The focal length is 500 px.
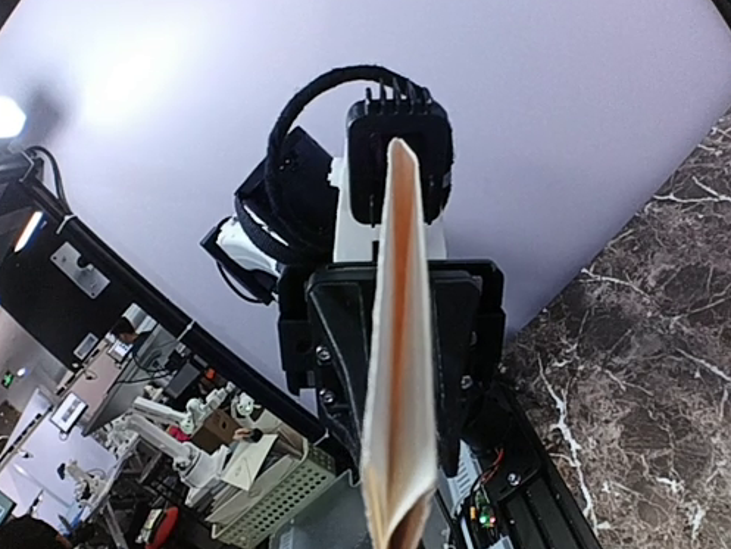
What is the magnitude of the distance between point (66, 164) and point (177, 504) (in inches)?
104.32

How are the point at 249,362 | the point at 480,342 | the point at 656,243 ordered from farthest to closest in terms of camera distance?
the point at 249,362 → the point at 656,243 → the point at 480,342

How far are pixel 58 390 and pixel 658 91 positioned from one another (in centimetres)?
479.5

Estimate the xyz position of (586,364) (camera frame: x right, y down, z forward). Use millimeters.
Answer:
(263, 107, 557)

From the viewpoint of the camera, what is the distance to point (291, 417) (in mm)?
798

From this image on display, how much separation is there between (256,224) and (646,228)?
574 millimetres

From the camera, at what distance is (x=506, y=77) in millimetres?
661

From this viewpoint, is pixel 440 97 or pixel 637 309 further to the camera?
pixel 440 97

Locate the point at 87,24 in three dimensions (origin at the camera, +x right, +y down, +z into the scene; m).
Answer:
(-0.410, -0.366, 0.602)

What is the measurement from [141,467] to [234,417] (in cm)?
277.5

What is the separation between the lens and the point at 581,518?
408 millimetres

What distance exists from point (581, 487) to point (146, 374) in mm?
815

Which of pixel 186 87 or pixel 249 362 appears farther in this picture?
pixel 249 362

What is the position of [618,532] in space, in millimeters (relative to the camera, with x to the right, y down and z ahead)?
(221, 226, 365)

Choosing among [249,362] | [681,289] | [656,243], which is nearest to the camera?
[681,289]

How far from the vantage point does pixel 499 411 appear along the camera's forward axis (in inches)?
22.76

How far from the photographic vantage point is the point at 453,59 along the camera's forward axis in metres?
0.65

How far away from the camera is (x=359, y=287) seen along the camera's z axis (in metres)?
0.20

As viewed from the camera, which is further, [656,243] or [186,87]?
[186,87]

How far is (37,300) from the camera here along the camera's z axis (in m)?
0.74

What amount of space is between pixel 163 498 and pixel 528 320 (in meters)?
3.16

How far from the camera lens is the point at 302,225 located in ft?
0.91

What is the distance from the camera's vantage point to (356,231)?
8.86 inches
